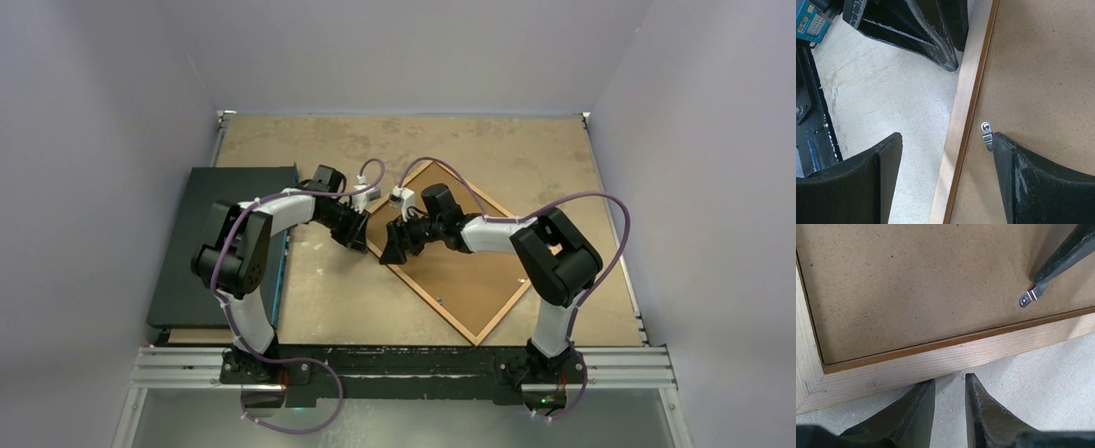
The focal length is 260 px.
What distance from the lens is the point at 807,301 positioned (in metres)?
0.099

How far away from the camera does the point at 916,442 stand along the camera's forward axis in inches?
3.34

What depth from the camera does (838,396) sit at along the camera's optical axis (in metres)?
0.111

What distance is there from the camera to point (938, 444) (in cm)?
16.8

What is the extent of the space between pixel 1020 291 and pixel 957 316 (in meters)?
0.042

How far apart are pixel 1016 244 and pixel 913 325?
70mm

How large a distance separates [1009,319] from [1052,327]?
0.092ft

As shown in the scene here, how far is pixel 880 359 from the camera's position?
11.7 cm

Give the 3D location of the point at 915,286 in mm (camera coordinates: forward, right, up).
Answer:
(121, -13, 23)

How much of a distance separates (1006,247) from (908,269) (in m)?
0.055

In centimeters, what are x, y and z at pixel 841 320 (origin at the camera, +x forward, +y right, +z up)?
(11.1, -4.3, 0.6)

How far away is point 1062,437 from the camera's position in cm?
3.1

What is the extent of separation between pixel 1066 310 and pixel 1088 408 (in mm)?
113

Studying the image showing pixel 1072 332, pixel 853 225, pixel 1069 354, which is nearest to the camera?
pixel 853 225

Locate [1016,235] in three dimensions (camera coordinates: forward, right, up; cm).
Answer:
(13.6, 3.8, 5.4)

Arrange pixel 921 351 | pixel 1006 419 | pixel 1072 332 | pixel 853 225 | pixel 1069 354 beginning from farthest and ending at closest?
pixel 1069 354, pixel 1072 332, pixel 921 351, pixel 853 225, pixel 1006 419

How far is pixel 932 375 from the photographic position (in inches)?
5.02

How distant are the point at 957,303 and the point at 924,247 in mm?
32

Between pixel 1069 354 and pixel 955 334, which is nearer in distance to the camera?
pixel 955 334

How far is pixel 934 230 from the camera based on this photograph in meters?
0.117

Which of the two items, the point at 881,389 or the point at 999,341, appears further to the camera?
the point at 999,341

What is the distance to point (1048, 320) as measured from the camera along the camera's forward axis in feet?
0.516

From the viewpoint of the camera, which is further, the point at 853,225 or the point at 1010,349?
the point at 1010,349
